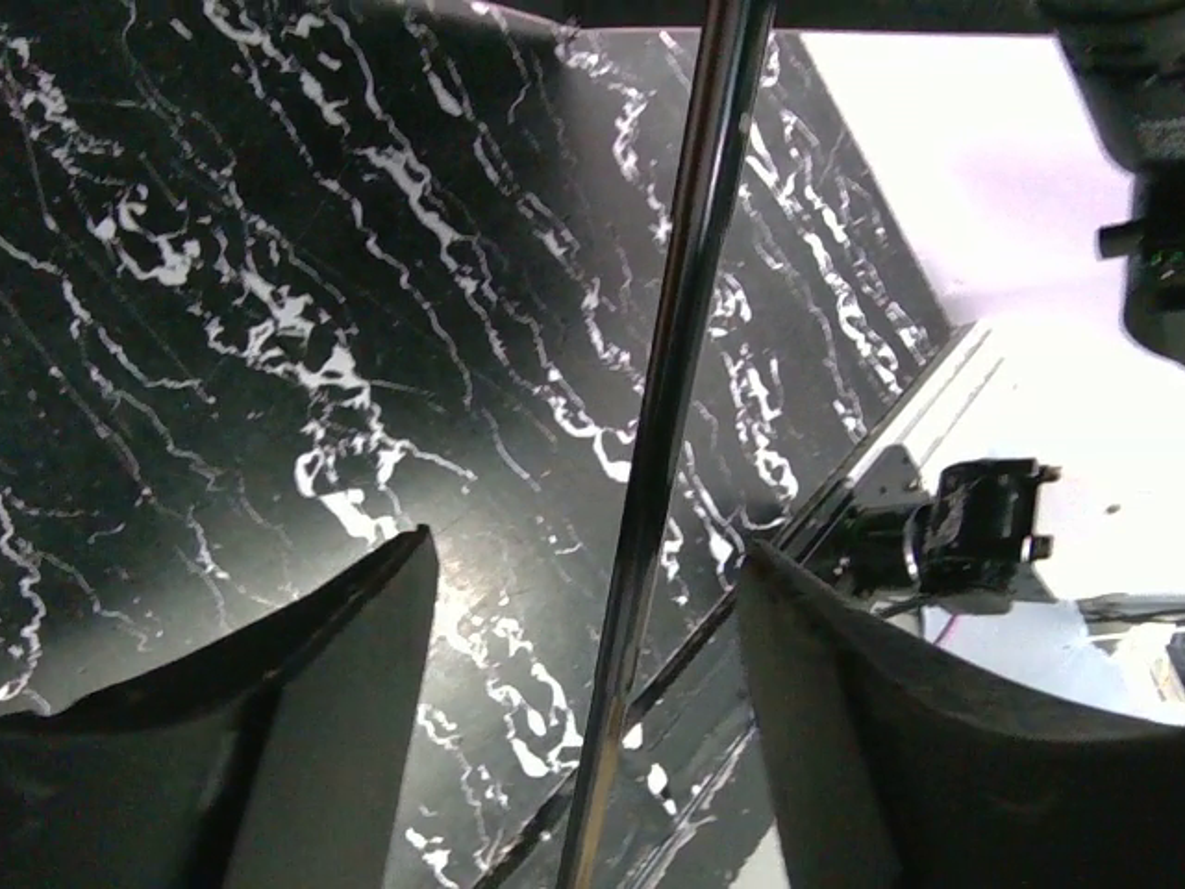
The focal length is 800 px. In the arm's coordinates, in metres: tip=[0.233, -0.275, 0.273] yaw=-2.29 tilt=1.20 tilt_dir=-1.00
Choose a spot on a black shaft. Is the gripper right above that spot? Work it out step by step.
Black shaft: at (702, 221)
Going straight down, the gripper lands at: (254, 599)
Offset right in the picture ~ -0.008 m, ignoring height (the point only appears right of the landing spot because of the viewpoint)
Offset up in the picture ~ 0.044 m
Picture right, in the arm's axes = (cos(yaw), sin(yaw)) = (cos(-2.29), sin(-2.29)) = (-0.659, -0.752)
Picture up, in the arm's axes = (-sin(yaw), cos(yaw)) = (0.752, -0.659)
Move = offset right * picture right + offset up * picture up = -0.008 * (-0.659, -0.752) + 0.044 * (0.752, -0.659) = (0.038, -0.023) m
Goal = tip + move = (0.233, -0.275) + (0.038, -0.023) = (0.271, -0.298) m
Length of the move = sqrt(0.038**2 + (-0.023)**2) = 0.044 m
Lined up (within 0.02 m)? 0.044 >= 0.02, so no
